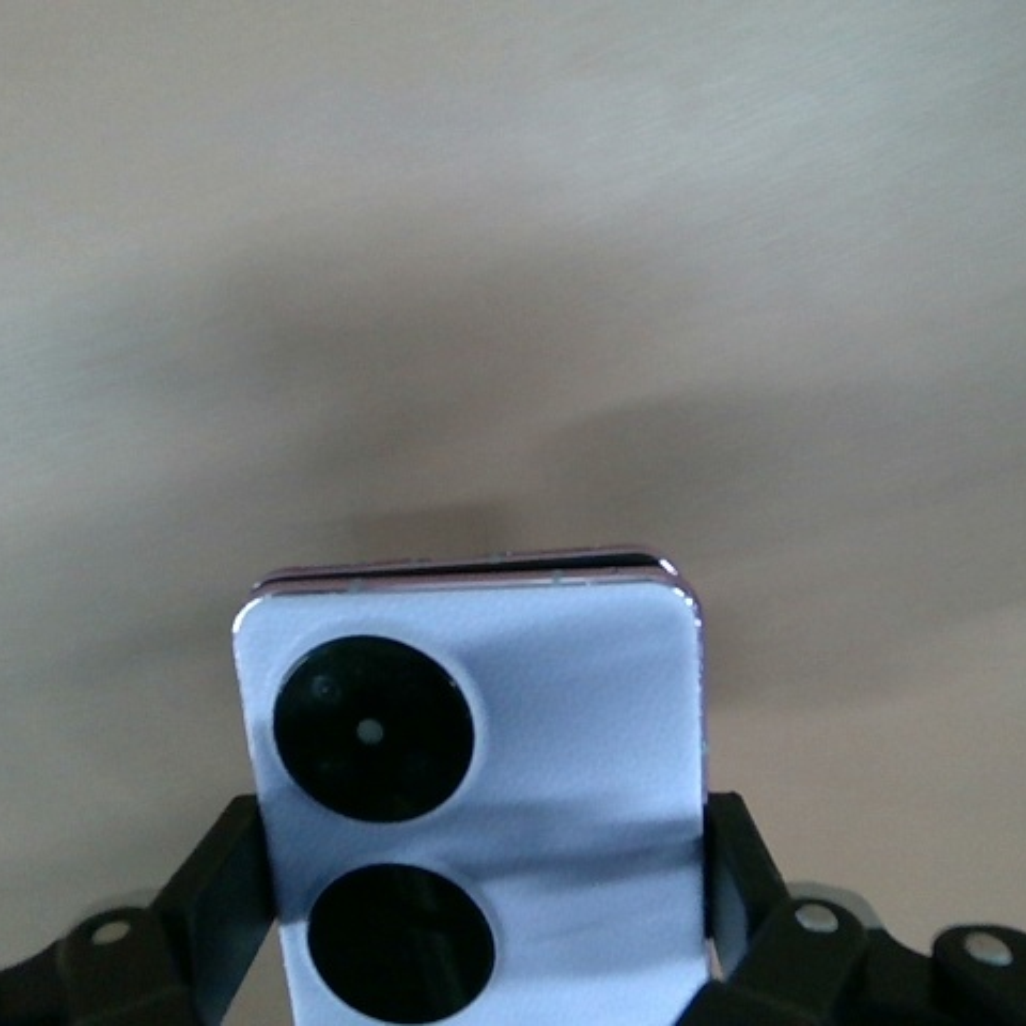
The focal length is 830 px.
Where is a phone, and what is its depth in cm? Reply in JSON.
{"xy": [479, 727], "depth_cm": 12.9}
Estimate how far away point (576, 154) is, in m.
0.183
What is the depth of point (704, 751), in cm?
13.1
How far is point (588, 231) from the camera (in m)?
0.188
